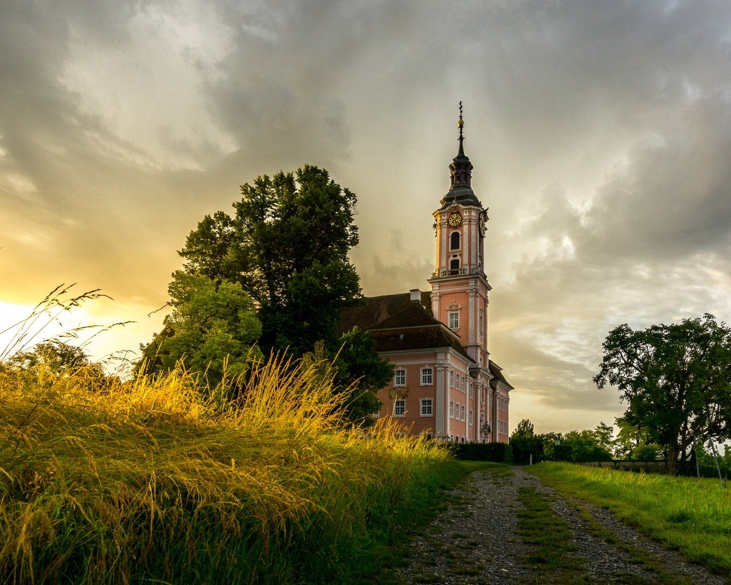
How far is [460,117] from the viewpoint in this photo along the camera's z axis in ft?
211

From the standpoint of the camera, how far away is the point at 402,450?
1183 cm

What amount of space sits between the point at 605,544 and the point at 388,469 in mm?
3363

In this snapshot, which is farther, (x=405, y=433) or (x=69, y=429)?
(x=405, y=433)

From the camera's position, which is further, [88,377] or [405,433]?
[405,433]

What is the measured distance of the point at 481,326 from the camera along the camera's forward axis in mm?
55156

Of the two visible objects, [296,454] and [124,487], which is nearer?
[124,487]

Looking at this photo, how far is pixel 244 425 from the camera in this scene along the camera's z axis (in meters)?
6.08

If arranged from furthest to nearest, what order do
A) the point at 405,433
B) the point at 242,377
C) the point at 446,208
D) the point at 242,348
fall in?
1. the point at 446,208
2. the point at 242,348
3. the point at 405,433
4. the point at 242,377

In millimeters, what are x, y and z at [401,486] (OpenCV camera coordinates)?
(609, 3307, 9531)

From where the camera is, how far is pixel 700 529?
25.8 ft

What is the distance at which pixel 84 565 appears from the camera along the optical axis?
314 cm

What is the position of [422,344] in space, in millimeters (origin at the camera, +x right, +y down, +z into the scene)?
(4783, 4399, 47031)

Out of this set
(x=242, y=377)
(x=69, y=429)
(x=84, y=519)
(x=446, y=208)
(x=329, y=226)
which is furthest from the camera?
(x=446, y=208)

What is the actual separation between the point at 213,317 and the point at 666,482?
643 inches

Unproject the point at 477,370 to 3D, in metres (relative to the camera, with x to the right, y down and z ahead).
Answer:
(10.70, 7.43, 53.28)

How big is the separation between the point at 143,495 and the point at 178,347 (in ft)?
62.1

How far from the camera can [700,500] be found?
32.6 feet

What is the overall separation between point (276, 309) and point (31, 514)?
22.0 m

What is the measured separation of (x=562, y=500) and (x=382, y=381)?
51.3ft

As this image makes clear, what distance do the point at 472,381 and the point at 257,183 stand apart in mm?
33898

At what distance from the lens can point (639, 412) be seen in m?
30.2

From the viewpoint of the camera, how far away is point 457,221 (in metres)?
54.8
